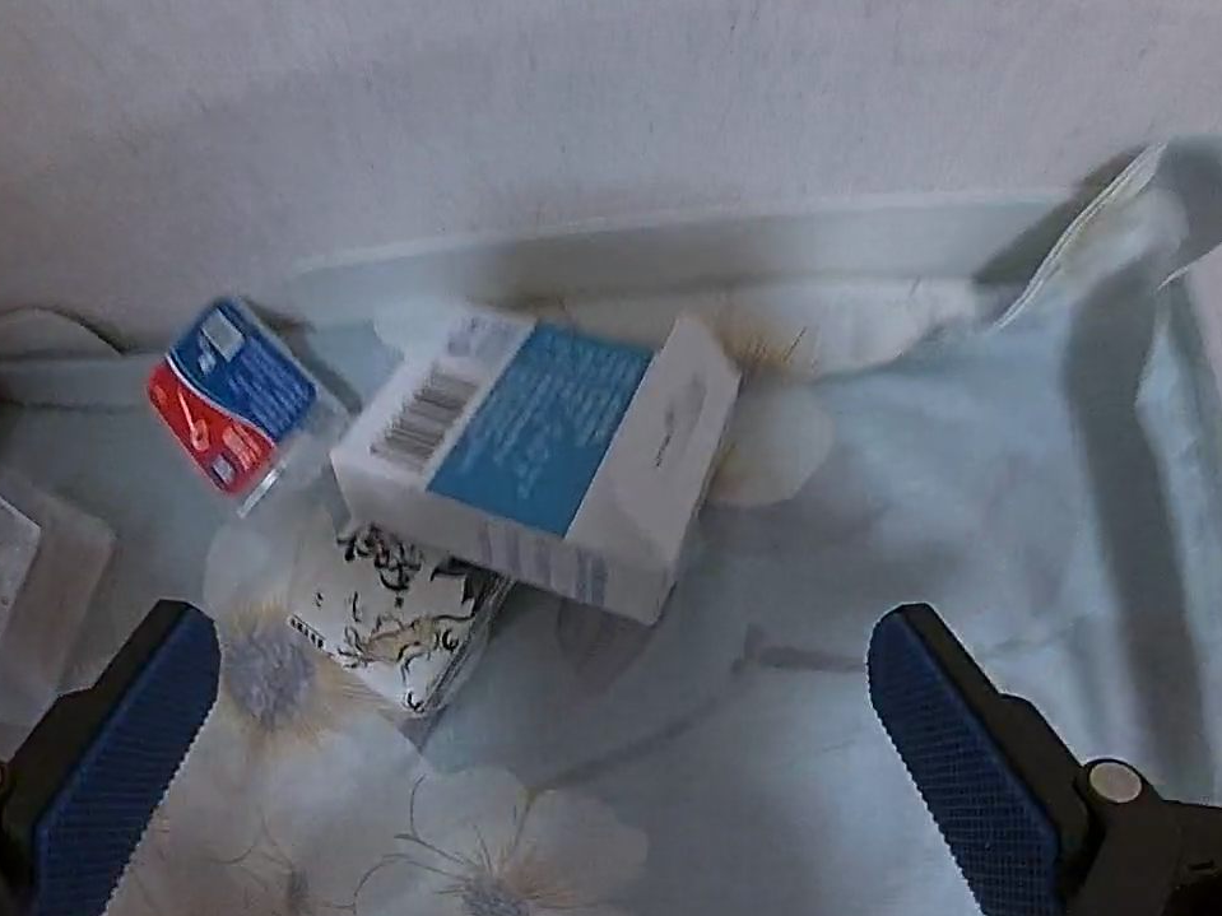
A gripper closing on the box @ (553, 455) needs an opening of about 8.1 cm.
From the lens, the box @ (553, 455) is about 17.6 cm away.
